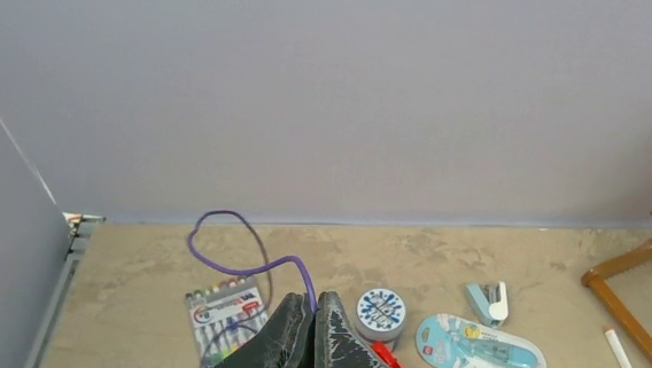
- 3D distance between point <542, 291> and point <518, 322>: 3 in
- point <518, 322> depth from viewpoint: 26 in
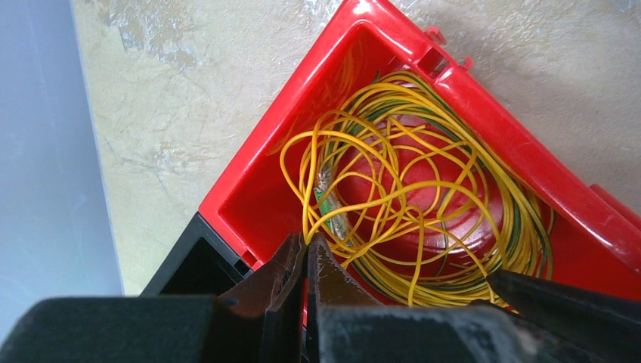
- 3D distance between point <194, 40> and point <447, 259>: 8 in
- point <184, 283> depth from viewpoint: 8 in
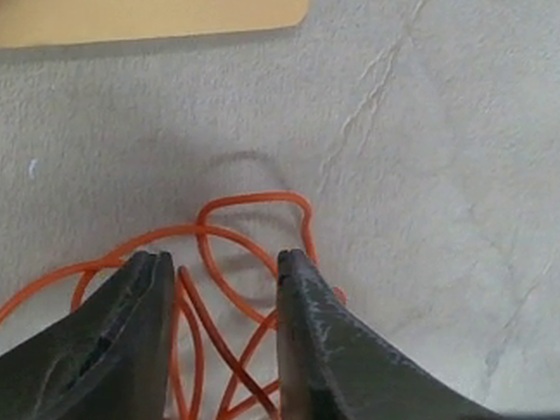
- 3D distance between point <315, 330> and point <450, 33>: 5 in
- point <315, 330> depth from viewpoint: 4 in
